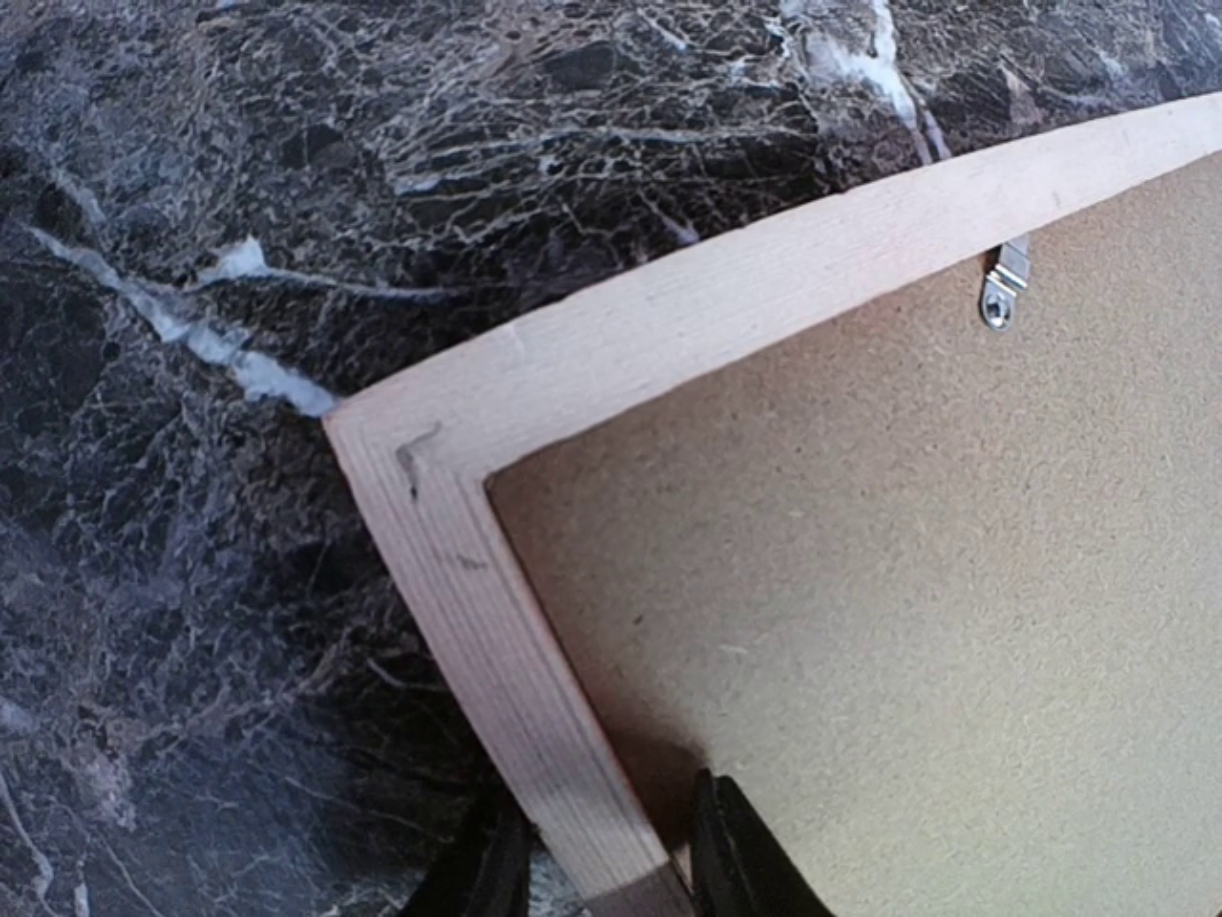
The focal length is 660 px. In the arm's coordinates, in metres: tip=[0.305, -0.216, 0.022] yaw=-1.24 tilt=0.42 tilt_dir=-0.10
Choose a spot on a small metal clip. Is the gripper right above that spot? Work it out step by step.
Small metal clip: pixel (1007, 277)
Spot straight below the gripper: (610, 808)
Error right in the image ≈ 0.076 m
Error up in the image ≈ 0.086 m
Image right, in the arm's axes = (cos(yaw), sin(yaw)) = (cos(-1.24), sin(-1.24)) = (0.325, -0.946)
Image up, in the arm's axes = (-sin(yaw), cos(yaw)) = (0.946, 0.325)
Move = error right × image right + error up × image up = 0.076 × (0.325, -0.946) + 0.086 × (0.946, 0.325) = (0.106, -0.044) m
Goal = tip + move = (0.305, -0.216) + (0.106, -0.044) = (0.411, -0.260) m
Distance to move = √(0.106² + (-0.044)²) = 0.115 m
Lined up (within 0.02 m)? 0.115 ≥ 0.02, so no
